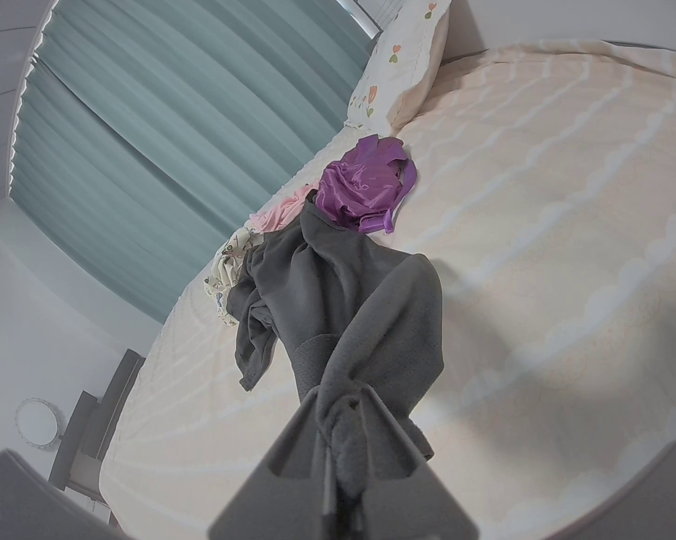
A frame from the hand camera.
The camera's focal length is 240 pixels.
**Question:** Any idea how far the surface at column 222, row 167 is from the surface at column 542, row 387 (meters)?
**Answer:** 1.793 meters

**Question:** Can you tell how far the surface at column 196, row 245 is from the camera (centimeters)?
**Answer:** 183.4 centimeters

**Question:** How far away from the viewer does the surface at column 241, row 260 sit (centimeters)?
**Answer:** 46.1 centimeters

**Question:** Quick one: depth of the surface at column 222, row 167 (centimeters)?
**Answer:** 145.8 centimeters

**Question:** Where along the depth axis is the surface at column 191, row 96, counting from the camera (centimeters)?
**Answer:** 113.4 centimeters

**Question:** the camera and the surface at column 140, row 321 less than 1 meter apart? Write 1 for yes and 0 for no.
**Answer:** 0

